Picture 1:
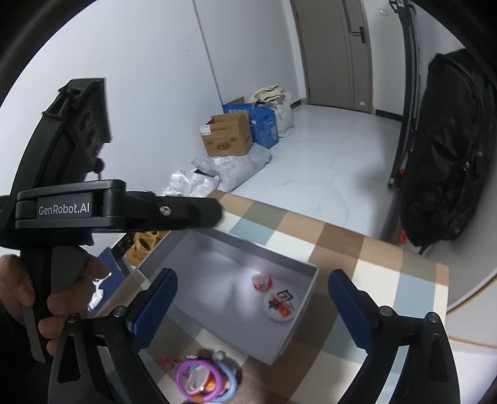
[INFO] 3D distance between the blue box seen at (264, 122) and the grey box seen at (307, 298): 124 centimeters.
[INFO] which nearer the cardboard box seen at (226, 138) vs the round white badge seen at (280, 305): The round white badge.
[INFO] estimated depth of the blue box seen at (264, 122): 117 centimeters.
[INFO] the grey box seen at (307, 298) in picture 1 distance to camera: 15 centimeters.
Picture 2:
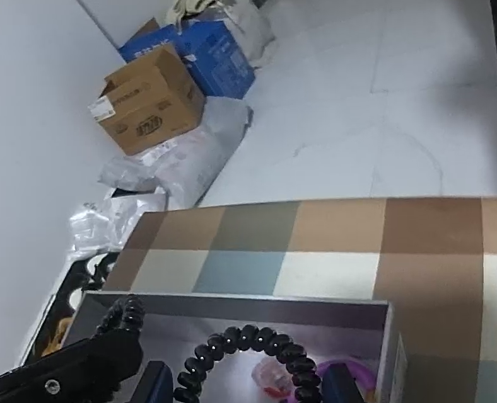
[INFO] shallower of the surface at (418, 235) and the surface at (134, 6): The surface at (418, 235).
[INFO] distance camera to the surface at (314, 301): 15 centimeters.
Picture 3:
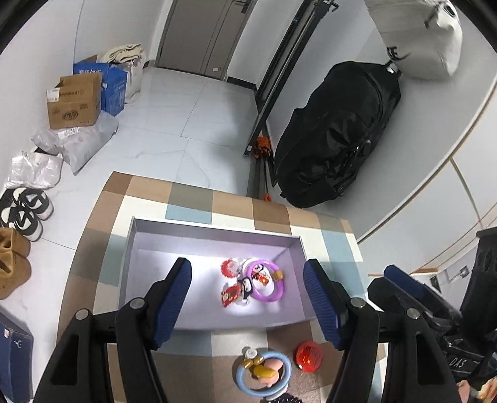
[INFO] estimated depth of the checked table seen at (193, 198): 29 centimeters.
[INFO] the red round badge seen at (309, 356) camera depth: 18 centimeters.
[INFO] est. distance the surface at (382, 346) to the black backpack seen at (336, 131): 44 centimeters.
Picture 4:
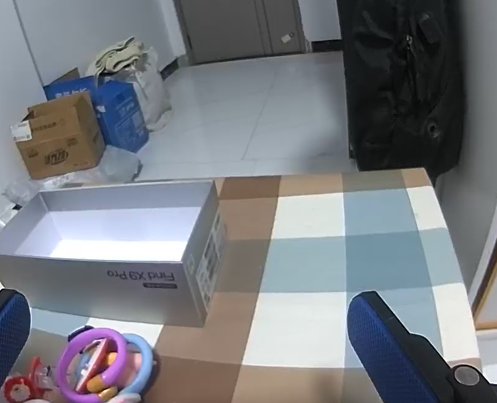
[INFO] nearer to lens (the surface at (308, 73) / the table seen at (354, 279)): The table seen at (354, 279).
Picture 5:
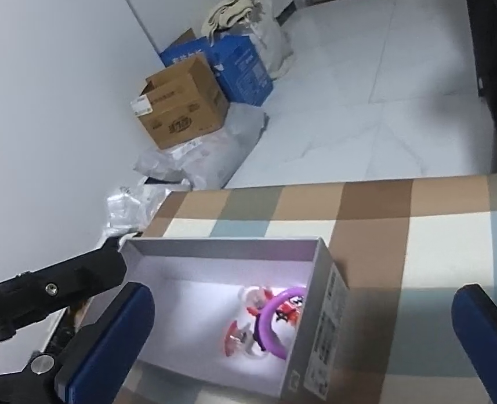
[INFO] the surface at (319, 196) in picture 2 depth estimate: 88 centimeters.
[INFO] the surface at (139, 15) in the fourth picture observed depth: 205 centimeters.
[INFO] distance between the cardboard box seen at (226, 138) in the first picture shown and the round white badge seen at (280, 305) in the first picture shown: 100 centimeters.
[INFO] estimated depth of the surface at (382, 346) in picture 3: 22 centimeters.
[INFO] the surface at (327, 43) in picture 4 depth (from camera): 234 centimeters.
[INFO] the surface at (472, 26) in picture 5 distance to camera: 72 centimeters.
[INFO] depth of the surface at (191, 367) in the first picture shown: 15 centimeters.
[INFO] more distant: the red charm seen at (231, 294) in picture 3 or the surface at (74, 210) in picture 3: The surface at (74, 210) in picture 3.
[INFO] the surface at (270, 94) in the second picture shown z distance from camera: 129 centimeters.
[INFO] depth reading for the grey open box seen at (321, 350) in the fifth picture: 19 centimeters.
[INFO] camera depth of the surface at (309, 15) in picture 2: 169 centimeters.
